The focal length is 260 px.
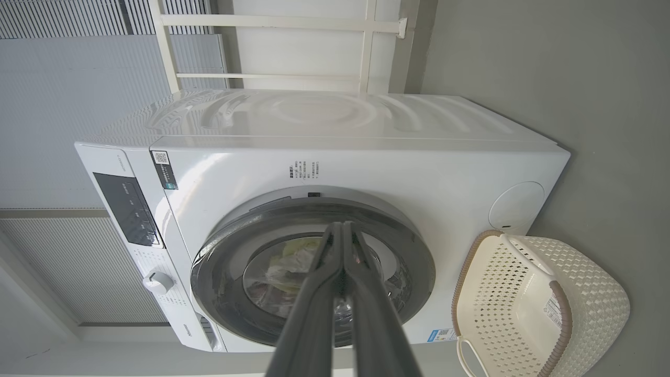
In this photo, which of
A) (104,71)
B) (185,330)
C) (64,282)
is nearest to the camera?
(185,330)

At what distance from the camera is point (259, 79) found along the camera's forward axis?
99.6 centimetres

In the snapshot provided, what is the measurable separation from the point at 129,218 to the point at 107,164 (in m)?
0.10

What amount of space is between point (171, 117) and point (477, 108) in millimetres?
647

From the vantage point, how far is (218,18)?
2.753 ft

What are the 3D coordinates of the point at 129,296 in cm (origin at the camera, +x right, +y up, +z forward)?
(-119.2, -62.8, 144.5)

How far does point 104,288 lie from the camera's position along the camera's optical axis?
1402mm

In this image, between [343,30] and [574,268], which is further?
[343,30]

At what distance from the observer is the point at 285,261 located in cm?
51.7

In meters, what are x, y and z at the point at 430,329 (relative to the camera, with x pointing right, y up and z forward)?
(0.242, -0.355, 0.641)

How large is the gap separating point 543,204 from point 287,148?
448 millimetres

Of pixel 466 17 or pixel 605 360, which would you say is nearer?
pixel 605 360

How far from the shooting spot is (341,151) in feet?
1.22

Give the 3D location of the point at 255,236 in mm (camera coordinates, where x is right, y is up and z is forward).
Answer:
(-124, -77, 405)

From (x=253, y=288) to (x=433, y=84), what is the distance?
79.6 centimetres

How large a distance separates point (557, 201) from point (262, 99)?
1.990 ft

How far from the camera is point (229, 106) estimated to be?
0.52 metres

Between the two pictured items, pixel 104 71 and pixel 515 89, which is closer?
pixel 515 89

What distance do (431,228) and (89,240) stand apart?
1605 mm

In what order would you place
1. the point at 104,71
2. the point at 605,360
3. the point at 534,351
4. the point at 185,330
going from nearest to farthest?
the point at 605,360 → the point at 534,351 → the point at 185,330 → the point at 104,71

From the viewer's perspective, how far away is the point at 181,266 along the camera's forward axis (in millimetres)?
498

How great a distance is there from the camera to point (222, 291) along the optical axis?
48.0 centimetres

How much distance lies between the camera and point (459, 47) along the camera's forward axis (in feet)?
2.29
